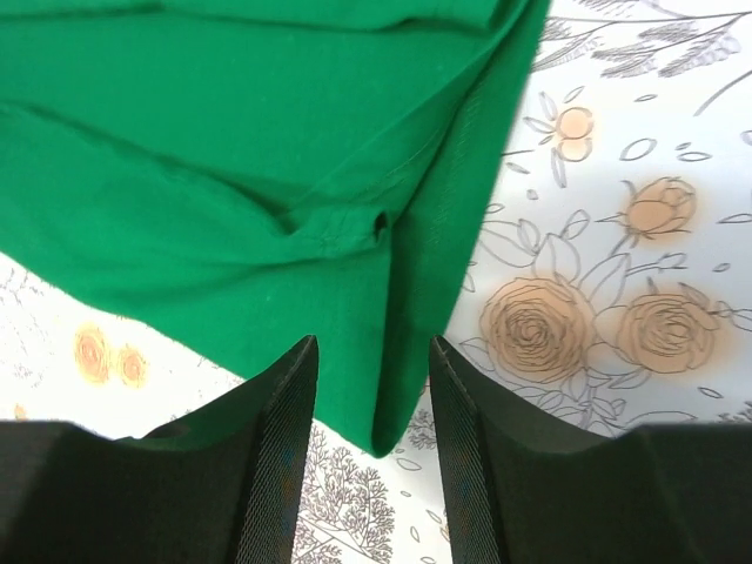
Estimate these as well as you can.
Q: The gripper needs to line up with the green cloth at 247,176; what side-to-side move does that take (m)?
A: Looks like 0.059 meters left.
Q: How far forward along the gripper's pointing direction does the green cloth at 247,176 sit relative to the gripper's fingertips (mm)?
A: Approx. 96 millimeters.
